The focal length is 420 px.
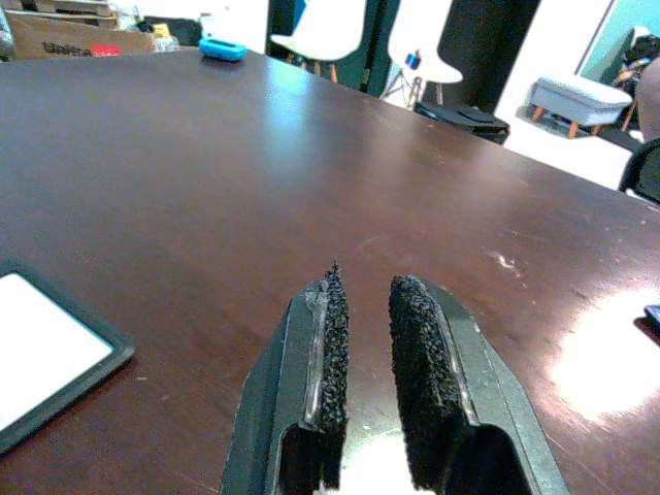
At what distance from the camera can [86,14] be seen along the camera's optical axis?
54.88 inches

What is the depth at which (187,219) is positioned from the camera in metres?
0.30

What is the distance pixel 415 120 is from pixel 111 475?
0.58m

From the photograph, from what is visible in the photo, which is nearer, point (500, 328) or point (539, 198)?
point (500, 328)

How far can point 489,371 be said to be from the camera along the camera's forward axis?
0.241 ft

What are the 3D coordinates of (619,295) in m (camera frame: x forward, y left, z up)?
(0.318, -0.219, -0.040)

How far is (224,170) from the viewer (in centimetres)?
37.8

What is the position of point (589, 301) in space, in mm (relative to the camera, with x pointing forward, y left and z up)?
(305, -189, -43)

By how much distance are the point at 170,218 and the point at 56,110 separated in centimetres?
23.0

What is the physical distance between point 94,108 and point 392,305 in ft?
1.48

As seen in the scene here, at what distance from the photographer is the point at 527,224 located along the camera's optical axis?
1.289ft

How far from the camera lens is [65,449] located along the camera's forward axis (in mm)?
159

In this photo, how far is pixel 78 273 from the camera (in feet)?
0.78

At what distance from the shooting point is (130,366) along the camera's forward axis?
0.19 m

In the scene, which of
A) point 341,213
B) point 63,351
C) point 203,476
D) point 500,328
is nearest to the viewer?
point 203,476

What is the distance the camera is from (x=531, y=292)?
302 millimetres

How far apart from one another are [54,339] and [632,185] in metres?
1.04

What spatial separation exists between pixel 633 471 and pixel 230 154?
37.2cm

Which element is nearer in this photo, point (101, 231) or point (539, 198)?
point (101, 231)

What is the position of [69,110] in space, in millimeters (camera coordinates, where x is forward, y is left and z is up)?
(424, 266, 134)

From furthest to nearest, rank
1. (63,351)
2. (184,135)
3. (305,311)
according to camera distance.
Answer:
(184,135), (63,351), (305,311)

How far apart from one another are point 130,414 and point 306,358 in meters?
0.14

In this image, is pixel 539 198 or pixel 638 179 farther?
pixel 638 179
